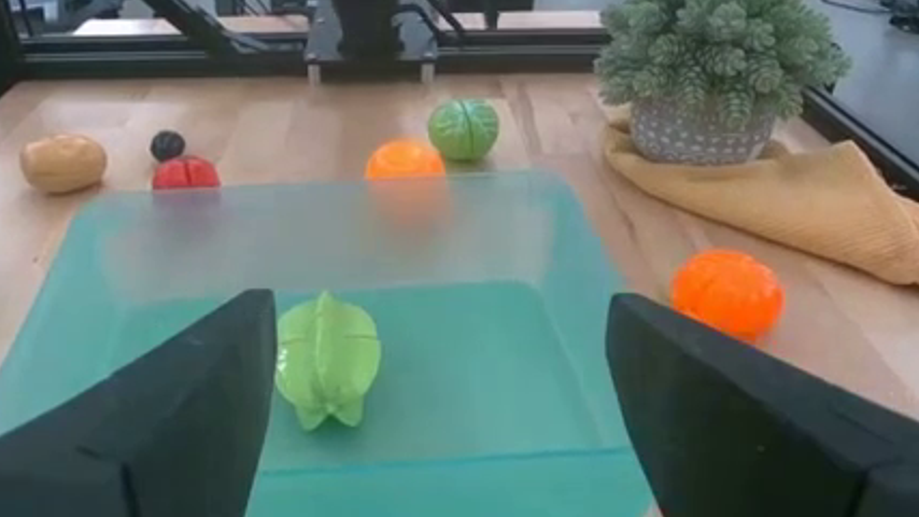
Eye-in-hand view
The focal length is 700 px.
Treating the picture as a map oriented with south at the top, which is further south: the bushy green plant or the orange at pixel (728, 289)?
The bushy green plant.

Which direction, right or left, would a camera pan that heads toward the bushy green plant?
Right.

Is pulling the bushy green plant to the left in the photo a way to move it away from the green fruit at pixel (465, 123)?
No.

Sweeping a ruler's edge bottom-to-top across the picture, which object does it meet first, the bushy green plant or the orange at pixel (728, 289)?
The orange.

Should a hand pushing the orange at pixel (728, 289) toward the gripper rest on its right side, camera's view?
Yes.

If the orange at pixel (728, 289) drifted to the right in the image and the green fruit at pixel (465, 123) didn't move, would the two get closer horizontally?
No.

